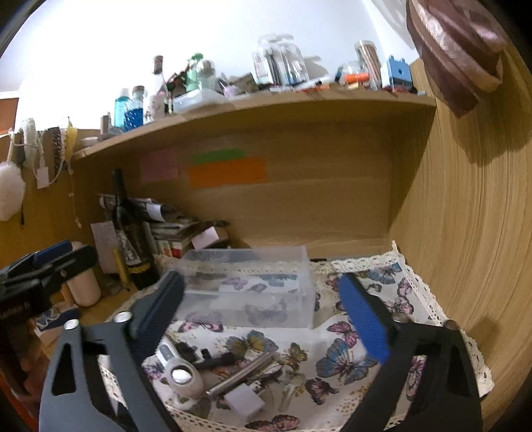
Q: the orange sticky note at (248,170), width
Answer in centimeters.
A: 6.2 centimeters
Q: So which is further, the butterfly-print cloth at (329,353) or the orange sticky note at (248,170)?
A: the orange sticky note
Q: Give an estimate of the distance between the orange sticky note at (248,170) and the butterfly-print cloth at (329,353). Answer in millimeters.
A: 426 millimeters
